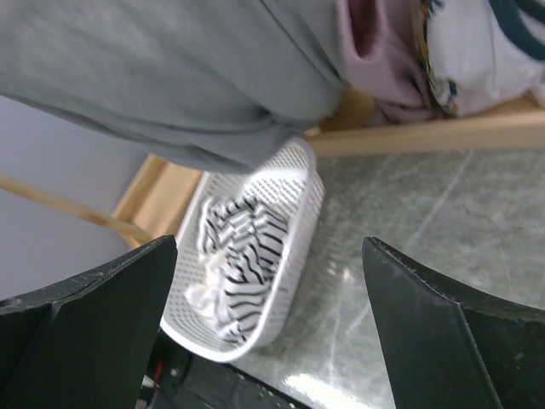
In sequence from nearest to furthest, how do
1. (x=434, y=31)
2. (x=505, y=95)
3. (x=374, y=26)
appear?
(x=434, y=31) < (x=374, y=26) < (x=505, y=95)

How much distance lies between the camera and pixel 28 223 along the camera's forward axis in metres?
0.709

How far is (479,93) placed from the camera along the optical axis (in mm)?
398

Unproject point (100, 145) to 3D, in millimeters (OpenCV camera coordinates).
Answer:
(-435, -140, 809)

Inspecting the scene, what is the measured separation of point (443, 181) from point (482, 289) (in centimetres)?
15.4

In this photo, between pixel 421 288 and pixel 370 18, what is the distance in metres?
0.334

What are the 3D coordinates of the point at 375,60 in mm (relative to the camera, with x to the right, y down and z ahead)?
(106, -157, 368)

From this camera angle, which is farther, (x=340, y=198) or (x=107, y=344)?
(x=340, y=198)

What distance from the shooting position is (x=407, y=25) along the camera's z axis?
38.1 cm

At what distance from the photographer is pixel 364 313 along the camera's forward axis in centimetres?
45.3

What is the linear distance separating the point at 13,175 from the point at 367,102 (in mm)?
717

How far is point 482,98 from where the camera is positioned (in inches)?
16.74

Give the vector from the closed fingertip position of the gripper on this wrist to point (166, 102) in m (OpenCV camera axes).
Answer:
(-0.099, -0.112, 0.160)

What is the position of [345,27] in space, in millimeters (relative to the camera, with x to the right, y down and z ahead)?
(64, -169, 320)

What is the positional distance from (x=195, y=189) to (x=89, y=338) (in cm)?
63.4

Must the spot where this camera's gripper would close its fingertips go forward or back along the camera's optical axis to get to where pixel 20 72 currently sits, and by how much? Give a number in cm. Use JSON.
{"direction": "forward", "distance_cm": 10.3}

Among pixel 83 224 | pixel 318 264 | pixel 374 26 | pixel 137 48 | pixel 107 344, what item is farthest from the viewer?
pixel 83 224

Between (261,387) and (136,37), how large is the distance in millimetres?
471

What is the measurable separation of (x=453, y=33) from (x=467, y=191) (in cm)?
21.5

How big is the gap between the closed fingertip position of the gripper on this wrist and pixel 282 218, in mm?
379

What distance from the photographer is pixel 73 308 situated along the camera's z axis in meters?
0.077

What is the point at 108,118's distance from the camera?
31.0cm

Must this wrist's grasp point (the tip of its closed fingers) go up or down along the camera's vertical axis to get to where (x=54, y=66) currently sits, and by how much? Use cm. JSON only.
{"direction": "up", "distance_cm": 12.3}

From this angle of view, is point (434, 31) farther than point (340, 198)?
No

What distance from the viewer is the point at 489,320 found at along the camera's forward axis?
6.0 centimetres

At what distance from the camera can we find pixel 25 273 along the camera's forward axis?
28.09 inches

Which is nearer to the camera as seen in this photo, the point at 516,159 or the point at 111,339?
the point at 111,339
